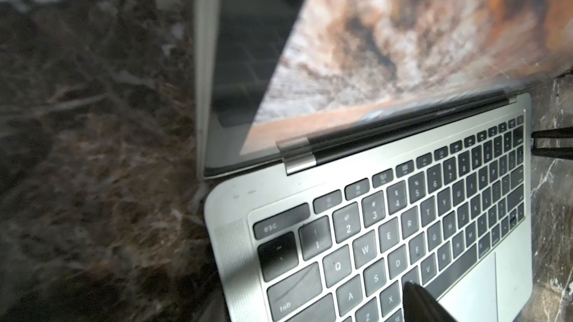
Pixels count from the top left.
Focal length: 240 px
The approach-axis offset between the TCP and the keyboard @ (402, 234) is 1.9 inches.
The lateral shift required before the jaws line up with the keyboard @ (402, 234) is 2.1 inches to the right.
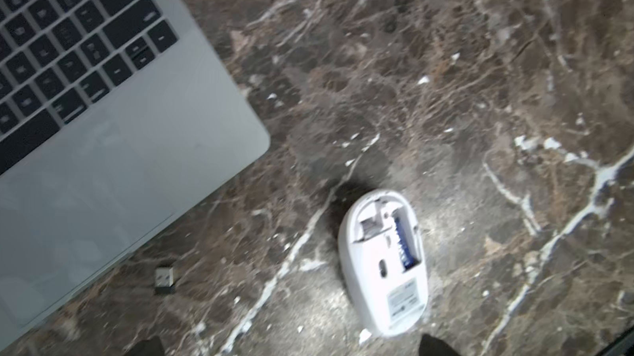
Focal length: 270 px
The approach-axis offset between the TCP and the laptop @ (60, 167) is 4.4 inches.
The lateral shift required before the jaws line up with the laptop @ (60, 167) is 6.2 inches to the left.
